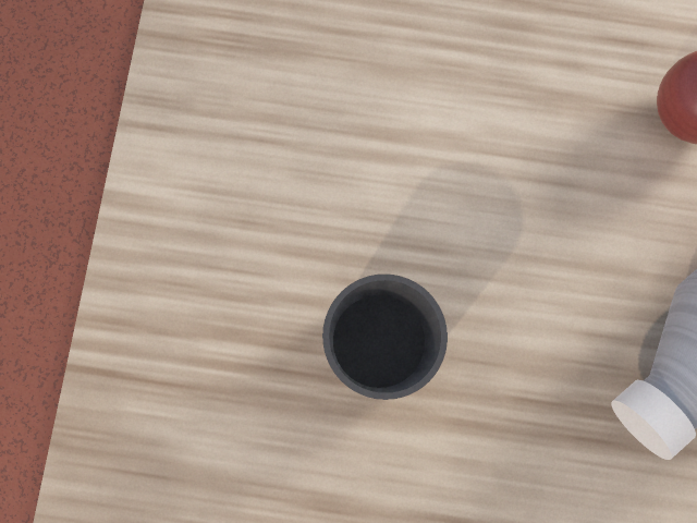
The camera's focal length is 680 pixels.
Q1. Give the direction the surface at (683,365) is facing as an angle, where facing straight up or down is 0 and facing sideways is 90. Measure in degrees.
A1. About 50 deg

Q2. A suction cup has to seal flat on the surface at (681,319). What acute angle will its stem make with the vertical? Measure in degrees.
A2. About 78 deg

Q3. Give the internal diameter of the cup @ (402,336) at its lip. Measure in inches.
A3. About 1.7in

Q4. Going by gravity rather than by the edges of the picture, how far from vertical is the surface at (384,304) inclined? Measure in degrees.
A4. About 90 deg

